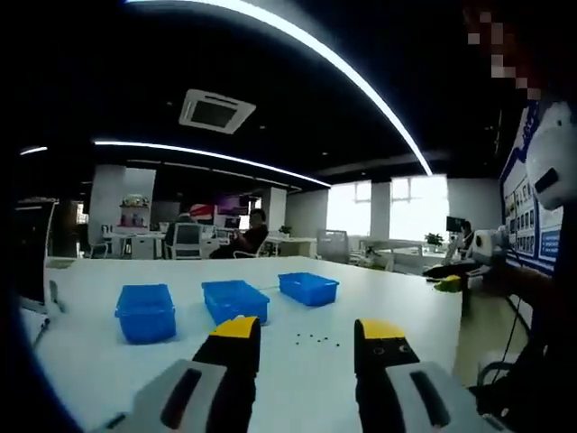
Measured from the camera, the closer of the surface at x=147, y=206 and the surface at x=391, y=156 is the surface at x=147, y=206.
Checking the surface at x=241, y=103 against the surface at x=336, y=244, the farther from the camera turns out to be the surface at x=336, y=244.
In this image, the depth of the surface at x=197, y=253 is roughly 2.50 m.
